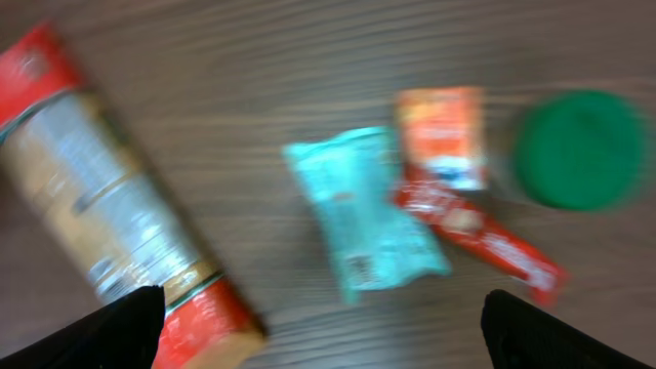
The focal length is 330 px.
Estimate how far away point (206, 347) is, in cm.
25.1
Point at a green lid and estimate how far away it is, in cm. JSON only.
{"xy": [581, 144], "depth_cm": 17.8}
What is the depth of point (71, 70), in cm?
27.2
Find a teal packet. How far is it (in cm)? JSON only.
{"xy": [383, 247], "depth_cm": 24.7}
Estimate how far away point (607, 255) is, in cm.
25.7
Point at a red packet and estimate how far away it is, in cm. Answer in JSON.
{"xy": [456, 219], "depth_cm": 23.8}
